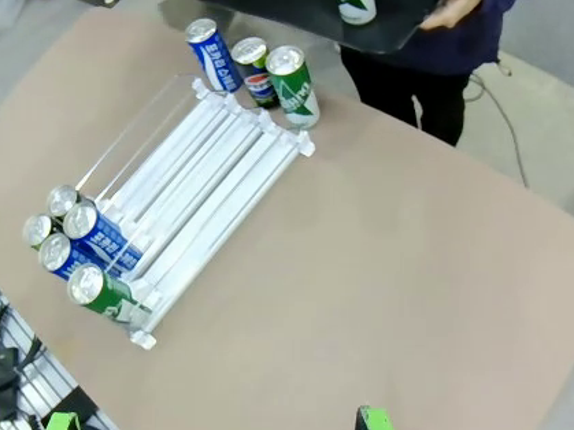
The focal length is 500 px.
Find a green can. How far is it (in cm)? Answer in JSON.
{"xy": [285, 63], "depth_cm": 62.4}
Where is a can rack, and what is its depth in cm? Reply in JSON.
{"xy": [199, 156], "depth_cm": 76.9}
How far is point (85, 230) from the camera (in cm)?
61.9
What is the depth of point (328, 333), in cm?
61.9
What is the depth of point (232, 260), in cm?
69.7
